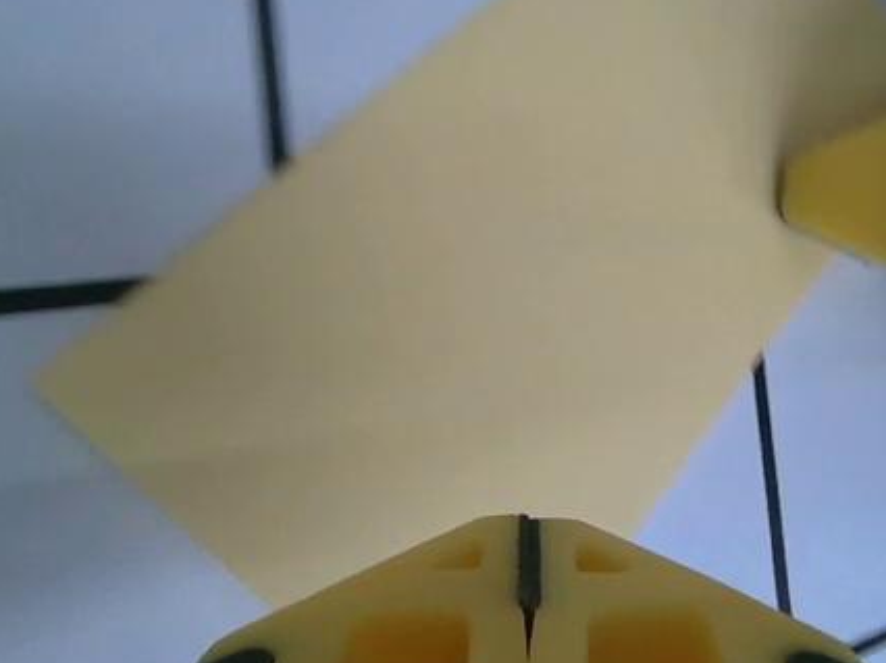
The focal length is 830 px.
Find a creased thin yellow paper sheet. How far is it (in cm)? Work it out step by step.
Location: (502, 298)
Endpoints: (388, 86), (687, 450)
Span in pixels = √((687 - 388)² + (450 - 86)²) = 471 px
Real span ≈ 9.5 cm
Depth = focal length · real span / span in pixels = 830 · 9.5 / 471 = 16.7 cm
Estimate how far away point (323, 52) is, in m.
0.140
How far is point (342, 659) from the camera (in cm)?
6.7
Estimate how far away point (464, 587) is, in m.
0.075
